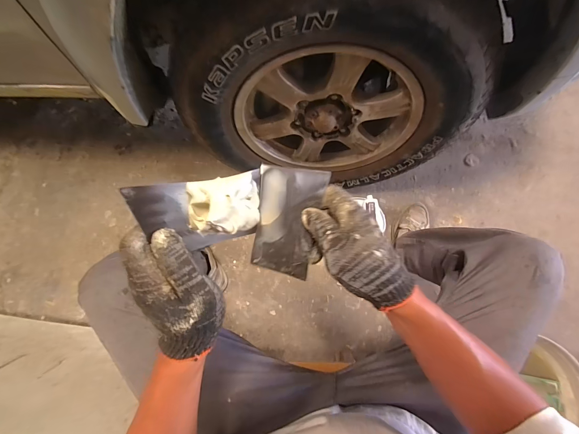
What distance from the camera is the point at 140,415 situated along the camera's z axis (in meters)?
0.276

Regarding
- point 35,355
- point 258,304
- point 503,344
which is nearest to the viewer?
point 503,344

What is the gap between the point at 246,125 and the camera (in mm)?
702

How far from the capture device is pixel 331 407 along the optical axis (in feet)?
1.325

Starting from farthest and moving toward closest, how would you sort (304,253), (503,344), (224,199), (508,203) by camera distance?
1. (508,203)
2. (503,344)
3. (304,253)
4. (224,199)

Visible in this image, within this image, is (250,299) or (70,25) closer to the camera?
(70,25)

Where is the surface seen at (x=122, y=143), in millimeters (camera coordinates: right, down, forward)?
(-610, -268, 1044)

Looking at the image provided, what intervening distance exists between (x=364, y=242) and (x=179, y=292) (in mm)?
171

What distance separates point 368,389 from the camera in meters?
0.411

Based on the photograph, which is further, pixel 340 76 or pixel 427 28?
pixel 340 76

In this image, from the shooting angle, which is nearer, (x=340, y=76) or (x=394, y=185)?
(x=340, y=76)

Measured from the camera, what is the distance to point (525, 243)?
0.427 metres

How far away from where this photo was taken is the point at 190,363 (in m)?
0.265

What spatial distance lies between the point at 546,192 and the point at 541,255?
2.673ft

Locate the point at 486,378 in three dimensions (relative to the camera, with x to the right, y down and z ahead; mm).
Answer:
(197, 161, 285)

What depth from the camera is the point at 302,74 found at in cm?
60.9

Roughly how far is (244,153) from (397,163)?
0.426m

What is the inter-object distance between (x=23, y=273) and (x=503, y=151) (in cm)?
162.7

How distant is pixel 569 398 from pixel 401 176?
693 mm

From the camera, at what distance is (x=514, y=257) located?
1.368ft

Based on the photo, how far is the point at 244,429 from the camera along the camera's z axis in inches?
15.41

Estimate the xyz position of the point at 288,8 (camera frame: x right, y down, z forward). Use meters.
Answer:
(-0.002, -0.296, 0.405)

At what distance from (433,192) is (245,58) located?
0.796m
